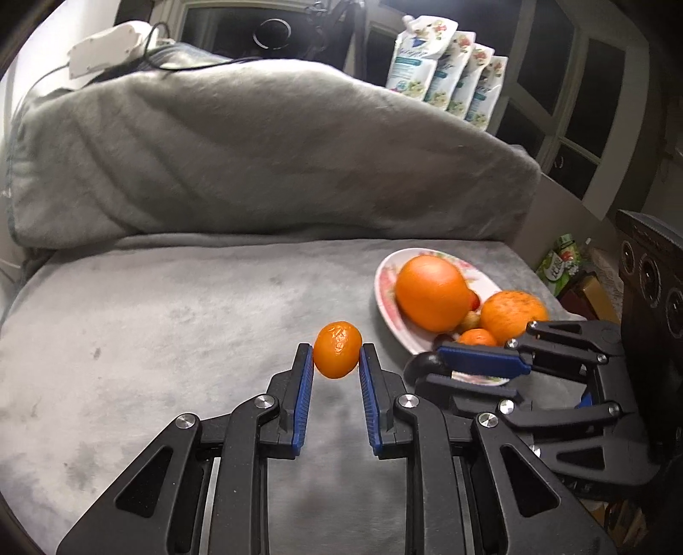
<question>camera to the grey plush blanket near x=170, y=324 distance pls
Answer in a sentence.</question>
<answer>Relative to the camera, the grey plush blanket near x=170, y=324 sits at a depth of 186 millimetres.</answer>
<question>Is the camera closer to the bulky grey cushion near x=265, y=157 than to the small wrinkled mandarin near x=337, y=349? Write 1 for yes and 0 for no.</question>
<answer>0</answer>
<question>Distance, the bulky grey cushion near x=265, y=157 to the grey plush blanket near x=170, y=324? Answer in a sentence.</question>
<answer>The distance separating the bulky grey cushion near x=265, y=157 and the grey plush blanket near x=170, y=324 is roughly 173 millimetres.</answer>
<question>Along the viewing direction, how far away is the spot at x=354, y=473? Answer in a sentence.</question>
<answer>The distance from the camera to the spot at x=354, y=473 is 137 millimetres.</answer>
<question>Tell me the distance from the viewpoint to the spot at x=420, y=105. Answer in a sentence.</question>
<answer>From the viewpoint of this photo, the spot at x=420, y=105 is 245 millimetres away.</answer>
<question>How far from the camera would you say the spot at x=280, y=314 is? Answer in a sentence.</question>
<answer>Looking through the camera, the spot at x=280, y=314 is about 223 millimetres away.</answer>
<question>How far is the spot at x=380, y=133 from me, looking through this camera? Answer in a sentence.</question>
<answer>The estimated depth of the spot at x=380, y=133 from the camera is 242 millimetres.</answer>
